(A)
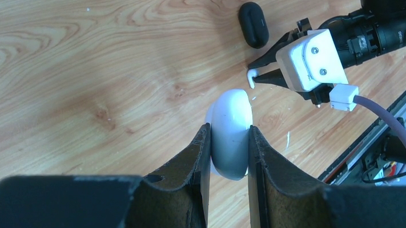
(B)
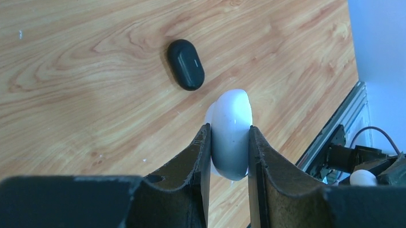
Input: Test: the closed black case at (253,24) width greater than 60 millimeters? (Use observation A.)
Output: no
